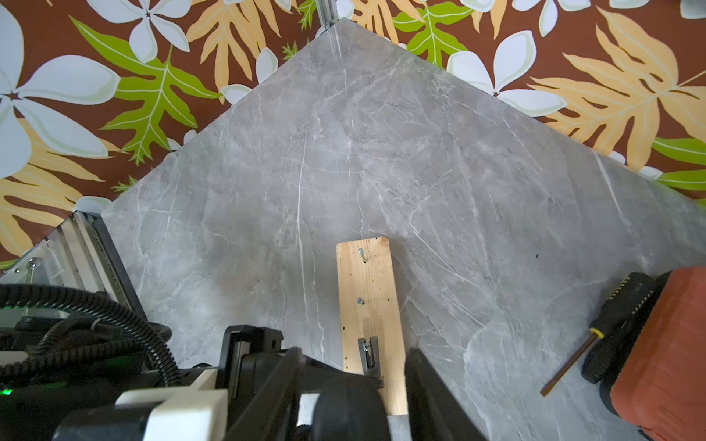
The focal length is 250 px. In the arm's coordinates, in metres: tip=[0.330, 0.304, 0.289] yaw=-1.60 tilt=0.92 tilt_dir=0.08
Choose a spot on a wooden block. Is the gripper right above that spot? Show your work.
Wooden block: at (368, 290)
Spot straight below the gripper: (380, 352)
Offset right in the picture ≈ -0.012 m
Offset up in the picture ≈ 0.070 m
Picture right, in the arm's axes = (cos(yaw), sin(yaw)) = (cos(-1.60), sin(-1.60)) = (-0.029, -1.000)
Picture up, in the arm's axes = (-sin(yaw), cos(yaw)) = (1.000, -0.029)
Move = offset right · picture right + offset up · picture up = -0.012 · (-0.029, -1.000) + 0.070 · (1.000, -0.029) = (0.070, 0.010) m
Target = tip + move = (0.330, 0.304) + (0.070, 0.010) = (0.400, 0.314) m
Length of the move = √(0.070² + 0.010²) = 0.071 m
Lined up (within 0.02 m)? 0.071 ≥ 0.02, so no
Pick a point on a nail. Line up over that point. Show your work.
Nail: at (366, 346)
Spot straight below the gripper: (380, 352)
Offset right in the picture ≈ -0.016 m
Offset up in the picture ≈ 0.006 m
Picture right, in the arm's axes = (cos(yaw), sin(yaw)) = (cos(-1.60), sin(-1.60)) = (-0.029, -1.000)
Picture up, in the arm's axes = (-sin(yaw), cos(yaw)) = (1.000, -0.029)
Move = offset right · picture right + offset up · picture up = -0.016 · (-0.029, -1.000) + 0.006 · (1.000, -0.029) = (0.006, 0.016) m
Target = tip + move = (0.330, 0.304) + (0.006, 0.016) = (0.336, 0.320) m
Length of the move = √(0.006² + 0.016²) = 0.017 m
Lined up before the move (within 0.02 m)? 0.017 < 0.02, so yes
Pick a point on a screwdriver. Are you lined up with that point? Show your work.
Screwdriver: at (569, 366)
Spot straight below the gripper: (380, 352)
Offset right in the picture ≈ 0.229 m
Offset up in the picture ≈ -0.013 m
Picture right, in the arm's axes = (cos(yaw), sin(yaw)) = (cos(-1.60), sin(-1.60)) = (-0.029, -1.000)
Picture up, in the arm's axes = (-sin(yaw), cos(yaw)) = (1.000, -0.029)
Move = offset right · picture right + offset up · picture up = 0.229 · (-0.029, -1.000) + (-0.013) · (1.000, -0.029) = (-0.020, -0.229) m
Target = tip + move = (0.330, 0.304) + (-0.020, -0.229) = (0.310, 0.075) m
Length of the move = √((-0.020)² + (-0.229)²) = 0.230 m
Lined up (within 0.02 m)? 0.230 ≥ 0.02, so no
